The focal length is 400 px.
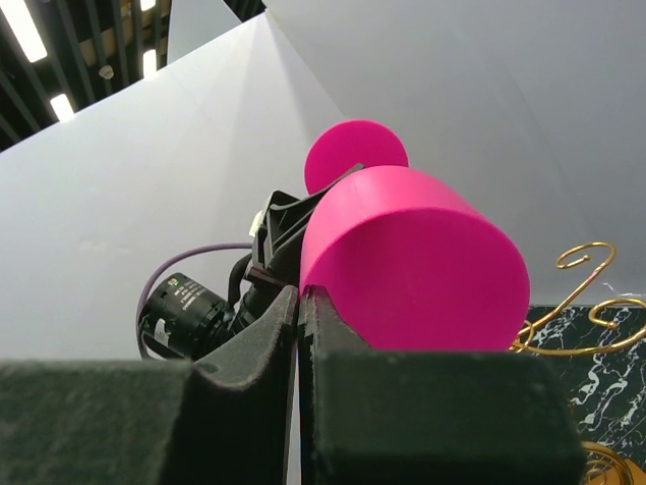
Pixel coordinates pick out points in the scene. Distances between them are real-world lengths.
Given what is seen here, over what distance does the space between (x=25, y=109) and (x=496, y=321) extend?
328.2 centimetres

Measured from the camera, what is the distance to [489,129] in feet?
2.505

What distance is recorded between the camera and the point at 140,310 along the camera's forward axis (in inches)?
12.48

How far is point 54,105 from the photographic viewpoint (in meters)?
2.765

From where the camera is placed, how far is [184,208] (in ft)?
2.813

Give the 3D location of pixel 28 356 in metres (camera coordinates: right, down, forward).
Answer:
(-0.539, 0.208, 0.724)

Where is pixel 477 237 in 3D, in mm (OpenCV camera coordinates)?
(57, -2, 146)

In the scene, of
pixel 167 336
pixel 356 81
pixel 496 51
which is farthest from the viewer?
pixel 356 81

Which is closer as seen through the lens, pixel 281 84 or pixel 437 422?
pixel 437 422

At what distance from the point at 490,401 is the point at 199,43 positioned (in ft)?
4.448

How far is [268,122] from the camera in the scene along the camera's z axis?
949mm

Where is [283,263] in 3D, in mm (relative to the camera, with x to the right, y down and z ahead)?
(-25, 13, 253)

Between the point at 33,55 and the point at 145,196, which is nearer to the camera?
the point at 145,196

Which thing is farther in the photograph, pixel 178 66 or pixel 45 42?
pixel 45 42

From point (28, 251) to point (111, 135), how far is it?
0.275 metres

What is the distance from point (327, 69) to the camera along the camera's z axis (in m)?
0.981

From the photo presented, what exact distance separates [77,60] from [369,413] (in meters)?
3.217

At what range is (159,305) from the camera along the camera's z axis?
30.8 cm

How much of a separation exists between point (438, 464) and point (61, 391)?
29mm

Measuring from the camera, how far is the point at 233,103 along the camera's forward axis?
922mm

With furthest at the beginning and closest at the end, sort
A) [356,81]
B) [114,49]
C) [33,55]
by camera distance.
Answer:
[114,49], [33,55], [356,81]

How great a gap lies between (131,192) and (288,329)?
822mm

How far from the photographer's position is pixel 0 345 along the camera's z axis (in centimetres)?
71.0
